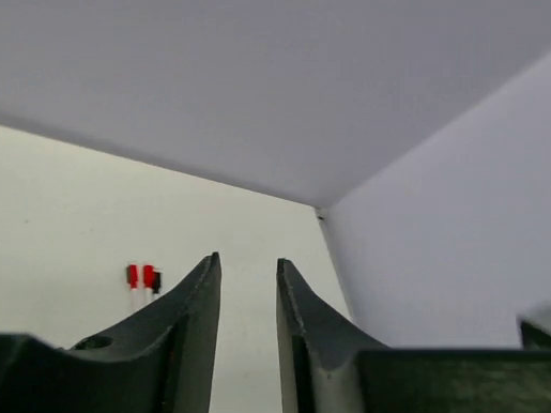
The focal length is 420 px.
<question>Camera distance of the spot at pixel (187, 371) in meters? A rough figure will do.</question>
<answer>0.09 m.</answer>
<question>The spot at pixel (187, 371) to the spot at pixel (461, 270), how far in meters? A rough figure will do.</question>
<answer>0.80 m.</answer>
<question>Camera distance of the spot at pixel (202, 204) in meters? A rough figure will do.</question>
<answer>0.75 m.</answer>
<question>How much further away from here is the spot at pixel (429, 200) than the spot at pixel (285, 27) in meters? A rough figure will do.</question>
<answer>0.29 m.</answer>
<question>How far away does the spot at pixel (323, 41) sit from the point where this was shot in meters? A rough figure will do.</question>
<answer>0.60 m.</answer>
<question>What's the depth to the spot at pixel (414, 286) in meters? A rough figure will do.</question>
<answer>0.85 m.</answer>
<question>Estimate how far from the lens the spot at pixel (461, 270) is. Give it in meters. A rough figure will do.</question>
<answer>0.79 m.</answer>
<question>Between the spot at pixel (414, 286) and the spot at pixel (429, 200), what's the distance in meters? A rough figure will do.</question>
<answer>0.18 m.</answer>
